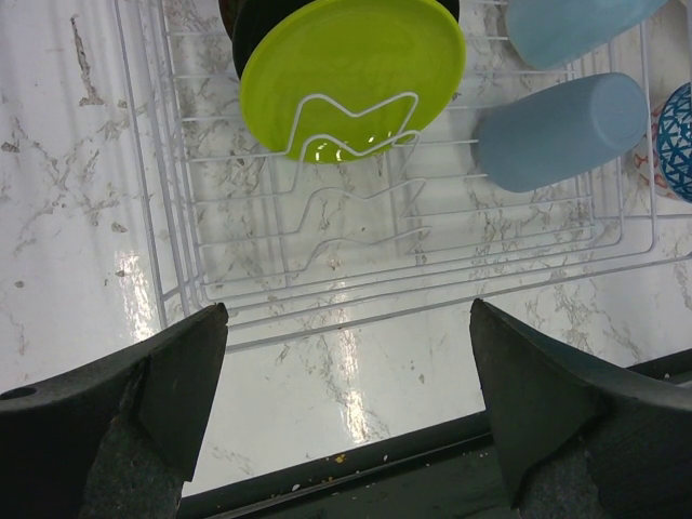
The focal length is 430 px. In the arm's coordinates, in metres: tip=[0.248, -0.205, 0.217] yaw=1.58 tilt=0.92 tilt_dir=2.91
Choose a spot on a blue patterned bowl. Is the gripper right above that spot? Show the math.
Blue patterned bowl: at (674, 143)
Where the gripper would land: (273, 284)
Offset right in the image: about 0.346 m
Offset up in the image: about 0.124 m
Image right, in the arm's axes = (cos(yaw), sin(yaw)) = (cos(1.58), sin(1.58)) = (-0.009, 1.000)
Image up, in the arm's axes = (-sin(yaw), cos(yaw)) = (-1.000, -0.009)
Move = offset right * image right + offset up * image up = 0.346 * (-0.009, 1.000) + 0.124 * (-1.000, -0.009) = (-0.127, 0.345) m
Target = tip + move = (0.248, -0.205) + (-0.127, 0.345) = (0.121, 0.140) m
Length of the move = sqrt((-0.127)^2 + 0.345^2) = 0.368 m
Lined up (within 0.02 m)? 0.368 >= 0.02, so no
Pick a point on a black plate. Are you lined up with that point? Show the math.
Black plate: at (255, 18)
Where the gripper would land: (273, 284)
Offset right in the image: about -0.024 m
Offset up in the image: about 0.155 m
Image right, in the arm's axes = (cos(yaw), sin(yaw)) = (cos(1.58), sin(1.58)) = (-0.009, 1.000)
Image up, in the arm's axes = (-sin(yaw), cos(yaw)) = (-1.000, -0.009)
Move = offset right * image right + offset up * image up = -0.024 * (-0.009, 1.000) + 0.155 * (-1.000, -0.009) = (-0.155, -0.025) m
Target = tip + move = (0.248, -0.205) + (-0.155, -0.025) = (0.093, -0.230) m
Length of the move = sqrt((-0.155)^2 + (-0.025)^2) = 0.157 m
Lined up (within 0.02 m)? 0.157 >= 0.02, so no
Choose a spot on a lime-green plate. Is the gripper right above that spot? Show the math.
Lime-green plate: at (359, 53)
Where the gripper would land: (273, 284)
Offset right in the image: about 0.035 m
Offset up in the image: about 0.141 m
Image right, in the arm's axes = (cos(yaw), sin(yaw)) = (cos(1.58), sin(1.58)) = (-0.009, 1.000)
Image up, in the arm's axes = (-sin(yaw), cos(yaw)) = (-1.000, -0.009)
Move = offset right * image right + offset up * image up = 0.035 * (-0.009, 1.000) + 0.141 * (-1.000, -0.009) = (-0.141, 0.034) m
Target = tip + move = (0.248, -0.205) + (-0.141, 0.034) = (0.107, -0.171) m
Length of the move = sqrt((-0.141)^2 + 0.034^2) = 0.145 m
Lined up (within 0.02 m)? 0.145 >= 0.02, so no
